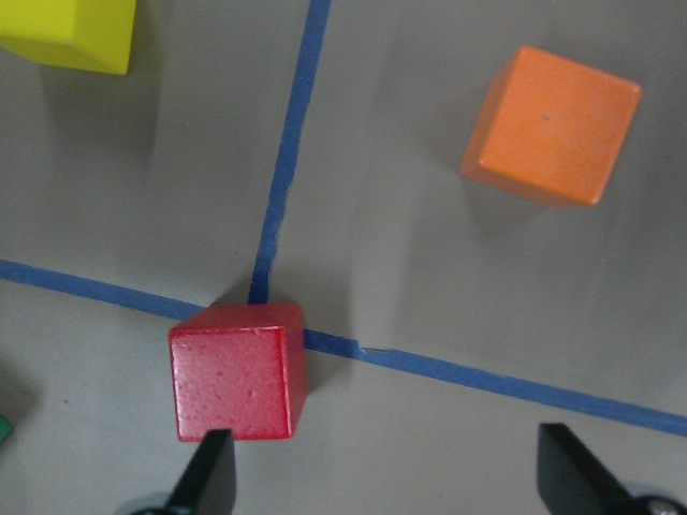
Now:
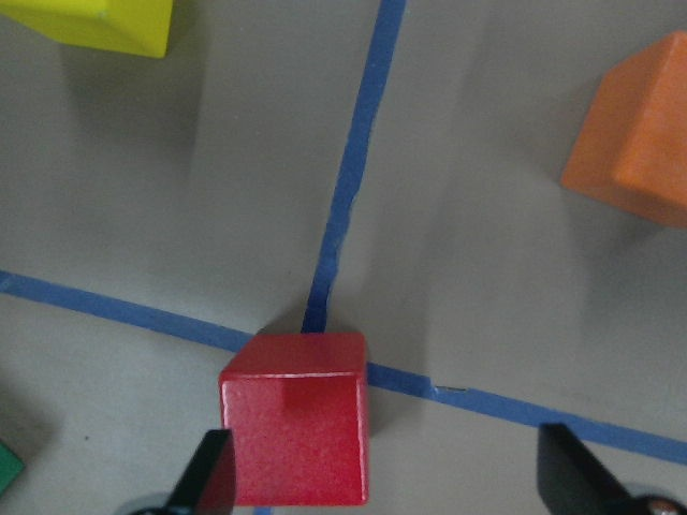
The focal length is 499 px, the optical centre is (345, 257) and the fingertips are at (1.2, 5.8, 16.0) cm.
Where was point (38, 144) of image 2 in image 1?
[21, 150]
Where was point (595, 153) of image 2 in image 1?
[476, 145]
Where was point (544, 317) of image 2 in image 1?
[451, 286]
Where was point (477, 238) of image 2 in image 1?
[392, 221]
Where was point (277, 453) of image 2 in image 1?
[216, 397]
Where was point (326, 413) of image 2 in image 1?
[258, 361]
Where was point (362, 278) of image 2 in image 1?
[297, 257]
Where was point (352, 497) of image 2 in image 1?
[280, 431]
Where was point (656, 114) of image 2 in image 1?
[509, 111]
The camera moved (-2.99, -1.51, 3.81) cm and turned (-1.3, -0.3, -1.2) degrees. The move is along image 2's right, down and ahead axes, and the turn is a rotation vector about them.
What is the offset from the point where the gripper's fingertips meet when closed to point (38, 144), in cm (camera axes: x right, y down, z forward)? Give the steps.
Same point in image 1: (21, 150)
Lens distortion: small
Corrected for the turn = (21, 150) rotated by (1.3, 0.3, 1.2) degrees = (25, 132)
Parallax in x = 25 - 38 = -13 px
Pixels from centre = 25 - 345 = -320 px
Depth = (focal length × move right - pixels from centre × move ahead) / parallax = (499 × (-2.99) - (-320) × 3.81) / (-13) = (-1492.01 - (-1219.2)) / (-13) = -272.81 / (-13) = 21.0 cm
Right of the camera = (x - centre x) × depth / focal length = (38 - 345) × 21.0 / 499 = -12.9 cm
Down from the camera = (y - centre y) × depth / focal length = (144 - 257) × 21.0 / 499 = -4.8 cm
From the fingertips = (right, down, depth) - fingertips = (-12.9, -4.8, 21.0) - (1.2, 5.8, 16.0) = (-14.1, -10.6, 5.0) cm
Between the fingers? no
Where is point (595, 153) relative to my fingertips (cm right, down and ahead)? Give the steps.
Same point in image 1: (476, 145)
Lens distortion: small
Corrected for the turn = (476, 145) rotated by (1.3, 0.3, 1.2) degrees = (482, 136)
Parallax in x = 482 - 595 = -113 px
Pixels from centre = 482 - 345 = 137 px
Depth = (focal length × move right - pixels from centre × move ahead) / parallax = (499 × (-2.99) - 137 × 3.81) / (-113) = (-1492.01 - 521.97) / (-113) = -2013.98 / (-113) = 17.8 cm
Right of the camera = (x - centre x) × depth / focal length = (595 - 345) × 17.8 / 499 = 8.9 cm
Down from the camera = (y - centre y) × depth / focal length = (153 - 257) × 17.8 / 499 = -3.7 cm
From the fingertips = (right, down, depth) - fingertips = (8.9, -3.7, 17.8) - (1.2, 5.8, 16.0) = (7.7, -9.5, 1.8) cm
Between the fingers? no
